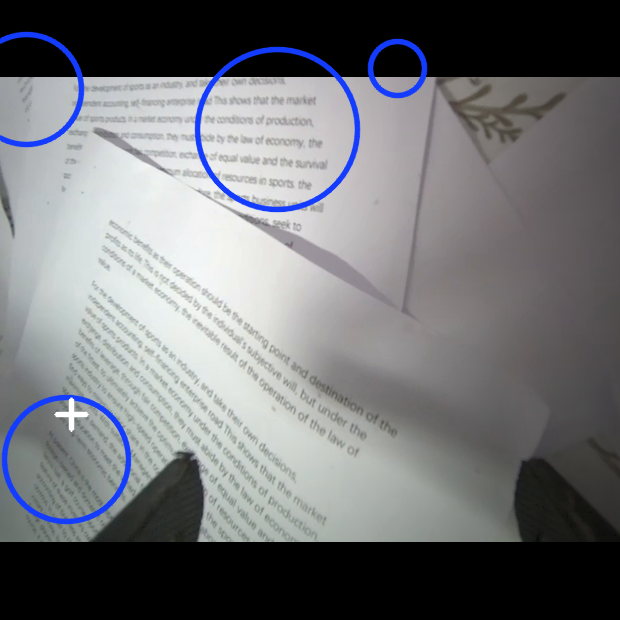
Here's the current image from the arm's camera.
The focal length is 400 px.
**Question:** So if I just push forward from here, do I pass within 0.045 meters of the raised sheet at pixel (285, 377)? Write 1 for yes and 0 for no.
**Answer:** 1

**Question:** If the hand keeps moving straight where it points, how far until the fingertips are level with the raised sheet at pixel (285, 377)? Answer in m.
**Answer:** 0.037 meters

